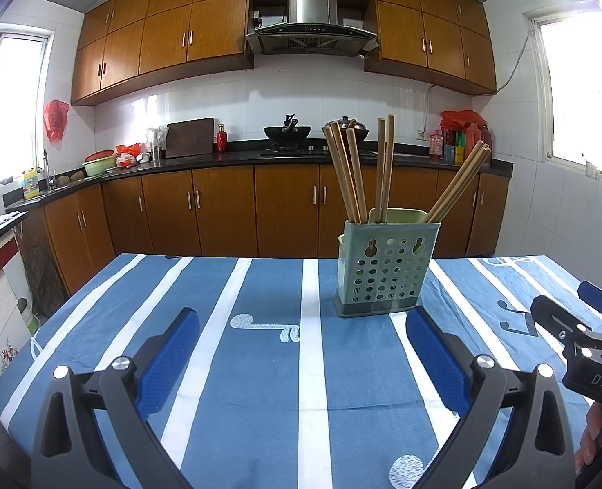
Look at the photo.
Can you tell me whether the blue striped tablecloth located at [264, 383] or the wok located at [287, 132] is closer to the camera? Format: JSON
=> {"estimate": "blue striped tablecloth"}
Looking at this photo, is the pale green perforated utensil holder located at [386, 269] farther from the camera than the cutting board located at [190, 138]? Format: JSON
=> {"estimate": false}
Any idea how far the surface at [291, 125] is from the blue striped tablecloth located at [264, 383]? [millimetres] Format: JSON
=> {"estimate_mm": 1410}
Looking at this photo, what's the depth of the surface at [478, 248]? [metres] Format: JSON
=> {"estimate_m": 1.633}
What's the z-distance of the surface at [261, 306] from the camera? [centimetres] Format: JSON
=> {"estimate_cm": 36.6}
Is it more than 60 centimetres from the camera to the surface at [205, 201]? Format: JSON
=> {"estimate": true}
